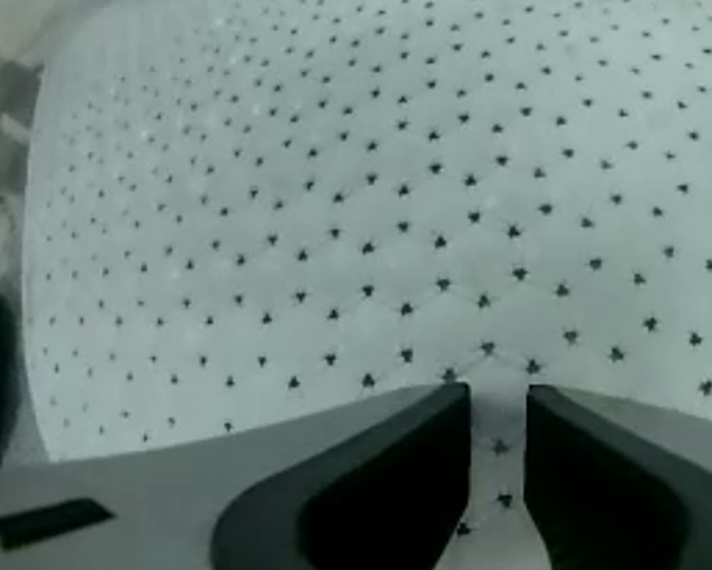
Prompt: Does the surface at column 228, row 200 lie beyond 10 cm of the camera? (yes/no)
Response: yes

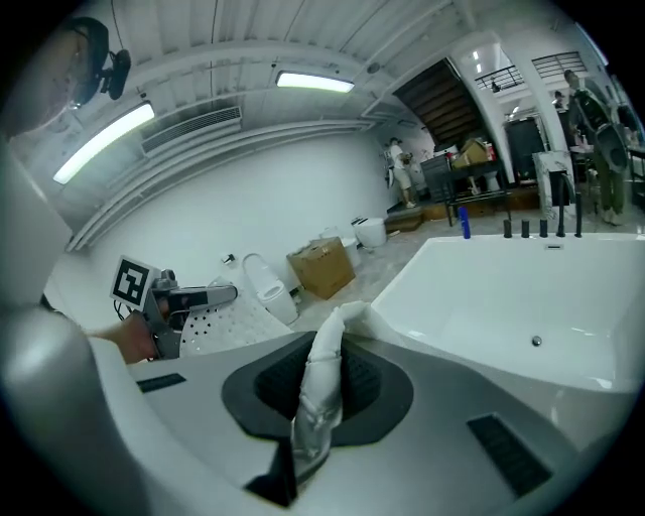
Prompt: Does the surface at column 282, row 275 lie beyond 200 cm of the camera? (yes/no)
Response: yes

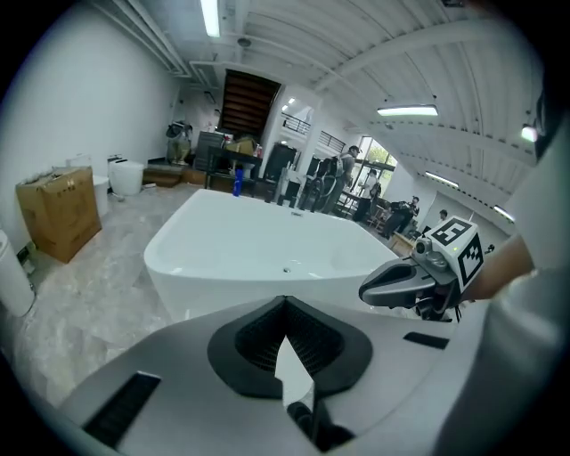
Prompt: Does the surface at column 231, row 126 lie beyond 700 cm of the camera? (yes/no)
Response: no

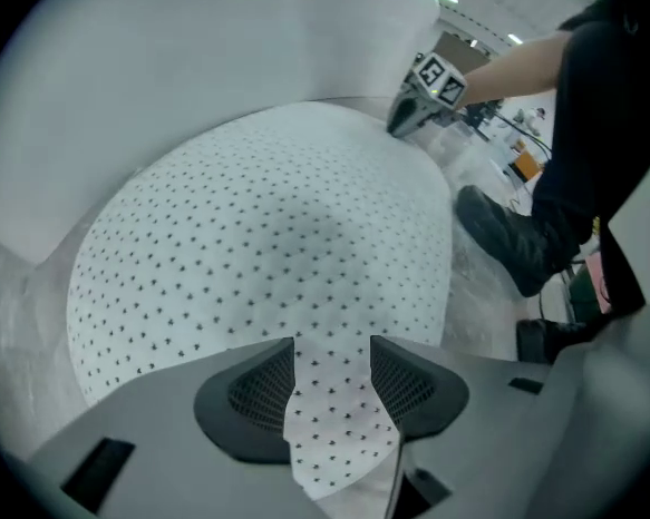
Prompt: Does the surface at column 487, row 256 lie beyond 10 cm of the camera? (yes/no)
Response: yes

